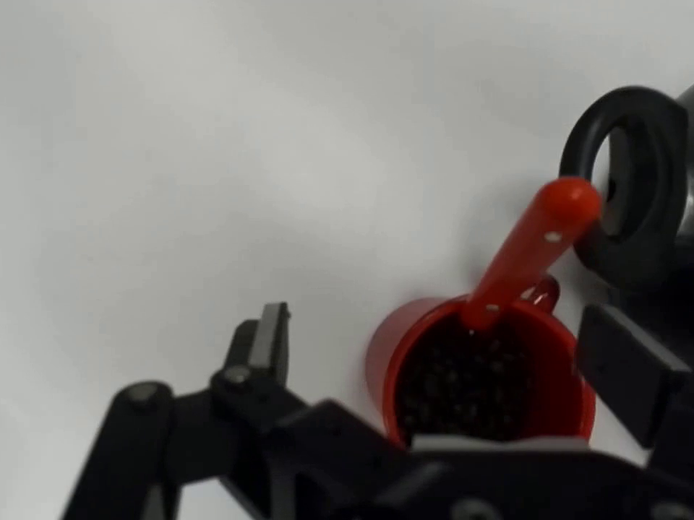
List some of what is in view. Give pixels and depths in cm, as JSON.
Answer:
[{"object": "pot handle", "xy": [658, 169], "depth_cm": 21.1}]

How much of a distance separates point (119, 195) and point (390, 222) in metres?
0.152

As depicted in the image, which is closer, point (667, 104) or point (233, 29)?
point (667, 104)

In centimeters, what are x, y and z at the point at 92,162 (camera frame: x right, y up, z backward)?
(-14.0, 5.4, -28.7)

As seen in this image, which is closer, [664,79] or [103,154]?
[103,154]

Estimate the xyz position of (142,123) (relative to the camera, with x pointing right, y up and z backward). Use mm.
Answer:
(-113, 76, -291)

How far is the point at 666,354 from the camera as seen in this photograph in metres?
0.133

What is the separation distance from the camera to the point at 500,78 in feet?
1.039

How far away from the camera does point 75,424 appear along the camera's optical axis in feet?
0.939

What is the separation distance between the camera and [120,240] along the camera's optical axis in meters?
0.289

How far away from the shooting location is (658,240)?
0.214 metres

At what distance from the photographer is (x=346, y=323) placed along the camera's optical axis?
30.4 centimetres

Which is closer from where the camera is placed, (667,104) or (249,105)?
(667,104)

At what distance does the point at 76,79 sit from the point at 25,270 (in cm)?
10.8

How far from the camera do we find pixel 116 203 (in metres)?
0.289

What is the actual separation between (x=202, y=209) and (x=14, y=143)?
0.106 m

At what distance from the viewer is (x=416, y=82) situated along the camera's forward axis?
31.0 cm

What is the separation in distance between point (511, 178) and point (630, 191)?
0.349ft
